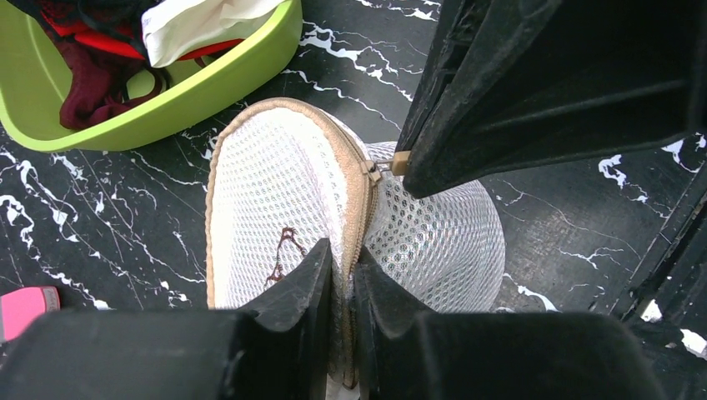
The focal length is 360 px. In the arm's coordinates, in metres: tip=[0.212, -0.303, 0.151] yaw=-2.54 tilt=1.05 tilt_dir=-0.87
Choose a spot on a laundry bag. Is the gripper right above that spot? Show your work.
Laundry bag: pixel (303, 189)
Going straight down, the gripper lands at: (378, 257)
Gap right in the picture ~ -0.014 m
Gap up in the picture ~ 0.024 m
Picture right, in the arm's axes = (cos(yaw), sin(yaw)) = (cos(-2.54), sin(-2.54)) = (-0.824, -0.566)
Picture up, in the arm's axes = (-sin(yaw), cos(yaw)) = (0.566, -0.824)
Move = gap right * picture right + gap up * picture up = -0.014 * (-0.824, -0.566) + 0.024 * (0.566, -0.824) = (0.025, -0.012) m
Target = tip + move = (0.212, -0.303) + (0.025, -0.012) = (0.237, -0.315) m
Length of the move = sqrt(0.025**2 + (-0.012)**2) = 0.028 m
Lined up (within 0.02 m)? 0.028 >= 0.02, so no
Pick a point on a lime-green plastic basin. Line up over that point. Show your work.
Lime-green plastic basin: pixel (35, 75)
Going straight down, the gripper lands at: (378, 257)
Gap right in the picture ~ -0.312 m
Gap up in the picture ~ 0.168 m
Picture right, in the arm's axes = (cos(yaw), sin(yaw)) = (cos(-2.54), sin(-2.54)) = (-0.824, -0.566)
Picture up, in the arm's axes = (-sin(yaw), cos(yaw)) = (0.566, -0.824)
Move = gap right * picture right + gap up * picture up = -0.312 * (-0.824, -0.566) + 0.168 * (0.566, -0.824) = (0.352, 0.038) m
Target = tip + move = (0.212, -0.303) + (0.352, 0.038) = (0.564, -0.265) m
Length of the move = sqrt(0.352**2 + 0.038**2) = 0.354 m
Lined up to begin with (within 0.02 m)? 0.354 >= 0.02, so no
